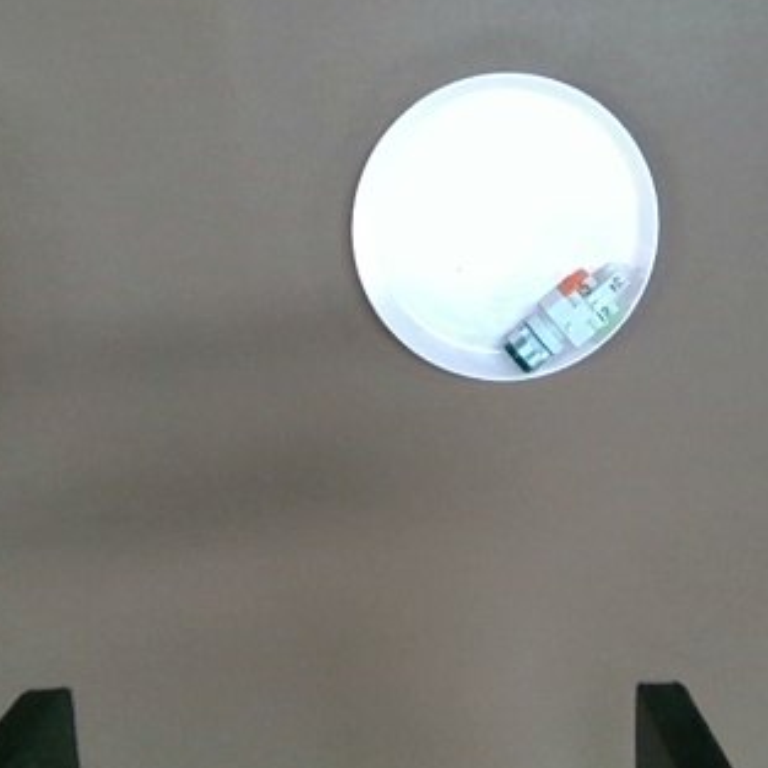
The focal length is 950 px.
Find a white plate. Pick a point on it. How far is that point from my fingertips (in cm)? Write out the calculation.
Where the fingertips would meet: pixel (357, 702), depth ≈ 16.4 cm
White plate: pixel (477, 195), depth ≈ 58.2 cm
Ahead = object depth − fingertip depth = 58.2 − 16.4 = 41.8 cm
Right of the fingertips ≈ 4.6 cm
Down from the fingertips ≈ -15.9 cm
Straight-line distance = √(ahead² + right² + down²) = √(41.8² + 4.6² + (-15.9)²) = 45.0 cm
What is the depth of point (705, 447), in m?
0.617
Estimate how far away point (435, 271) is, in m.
0.591
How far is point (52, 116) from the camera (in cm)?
57.6
